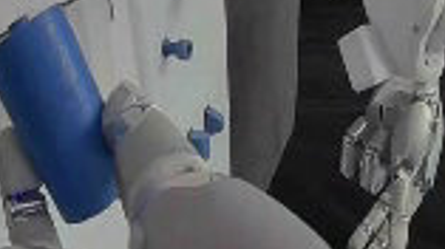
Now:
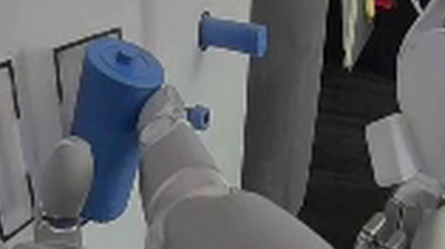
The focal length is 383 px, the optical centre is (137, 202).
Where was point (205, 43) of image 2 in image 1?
out of view
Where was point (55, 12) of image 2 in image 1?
out of view
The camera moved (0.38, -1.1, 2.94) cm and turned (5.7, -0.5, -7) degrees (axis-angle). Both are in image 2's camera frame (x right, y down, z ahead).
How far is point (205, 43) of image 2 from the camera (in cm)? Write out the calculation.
Same point in image 1: out of view, so can't triangulate
Estimated depth ≈ 24.3 cm
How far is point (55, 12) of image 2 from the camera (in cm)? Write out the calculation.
Same point in image 1: out of view, so can't triangulate
Estimated depth ≈ 15.3 cm
